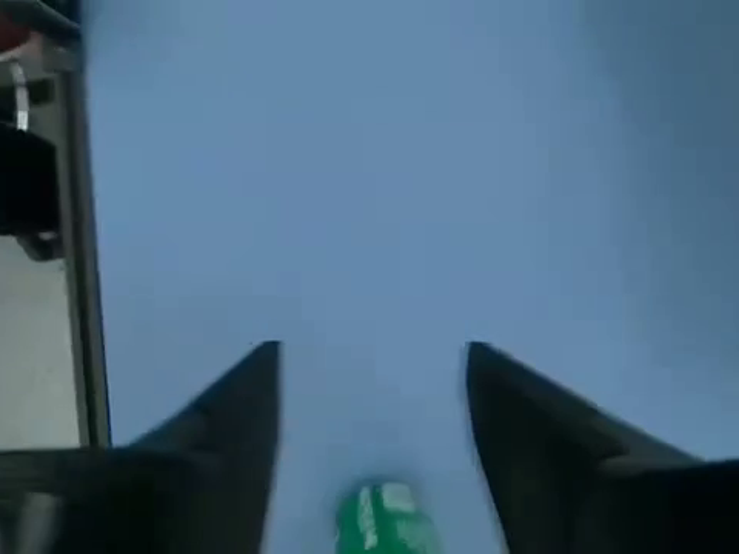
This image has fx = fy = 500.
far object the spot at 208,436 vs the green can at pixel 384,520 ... the green can at pixel 384,520
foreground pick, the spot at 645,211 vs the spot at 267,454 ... the spot at 267,454
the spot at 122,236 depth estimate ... 10.2 inches
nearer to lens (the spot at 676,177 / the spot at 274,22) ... the spot at 274,22
